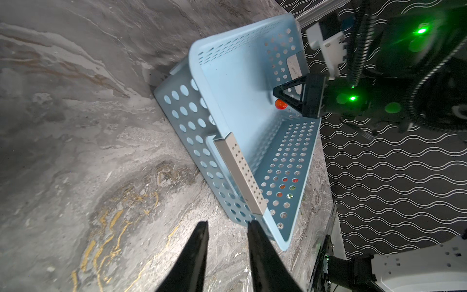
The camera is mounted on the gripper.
Input: How far is it from the fingertips to the blue basket @ <274, 135>? In m, please.
Output: 0.291
